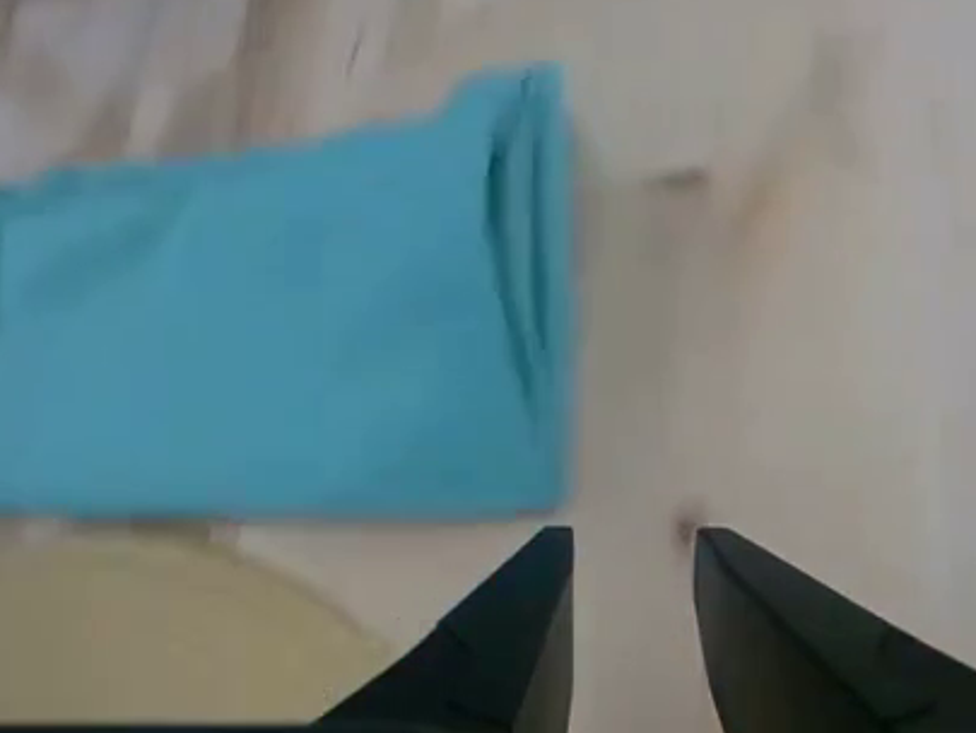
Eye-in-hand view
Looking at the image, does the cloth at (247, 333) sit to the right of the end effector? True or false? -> false
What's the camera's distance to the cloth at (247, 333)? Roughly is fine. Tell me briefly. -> The z-distance from the camera to the cloth at (247, 333) is 24 centimeters.
